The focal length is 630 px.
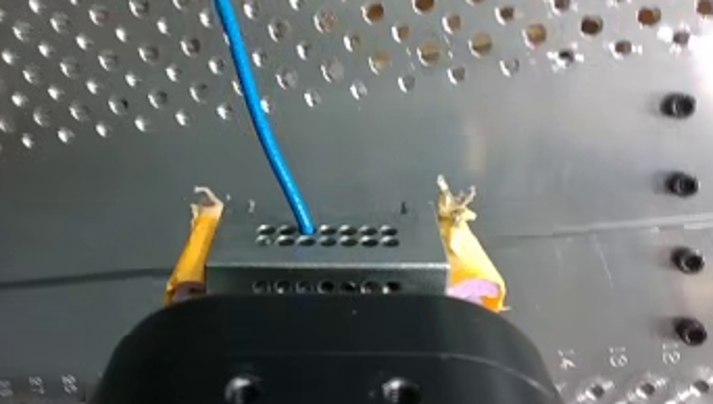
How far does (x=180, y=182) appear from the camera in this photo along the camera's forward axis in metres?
0.307

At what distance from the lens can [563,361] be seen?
0.288 metres

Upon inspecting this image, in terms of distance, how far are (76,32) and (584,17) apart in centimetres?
23.2

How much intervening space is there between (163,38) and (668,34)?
0.218 metres

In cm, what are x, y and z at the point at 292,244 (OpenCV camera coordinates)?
(-1.1, 0.8, 11.2)

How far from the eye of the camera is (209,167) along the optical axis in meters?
0.303

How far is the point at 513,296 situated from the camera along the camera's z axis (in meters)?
0.287

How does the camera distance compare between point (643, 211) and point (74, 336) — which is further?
point (74, 336)

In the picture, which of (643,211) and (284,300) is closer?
(284,300)

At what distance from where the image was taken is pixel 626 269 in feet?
0.901

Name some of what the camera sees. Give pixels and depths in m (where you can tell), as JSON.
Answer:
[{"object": "blue cable", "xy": [244, 82]}, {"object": "dark connector", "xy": [328, 253], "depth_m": 0.110}]

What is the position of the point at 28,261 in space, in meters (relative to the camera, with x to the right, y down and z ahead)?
(-0.177, 0.032, 0.333)

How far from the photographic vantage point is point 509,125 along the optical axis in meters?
0.272

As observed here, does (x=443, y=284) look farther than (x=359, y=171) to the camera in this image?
No

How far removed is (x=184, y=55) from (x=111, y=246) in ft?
0.352

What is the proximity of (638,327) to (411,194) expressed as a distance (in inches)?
4.46

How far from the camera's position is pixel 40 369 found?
346 millimetres

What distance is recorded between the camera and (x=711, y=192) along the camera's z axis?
10.30 inches
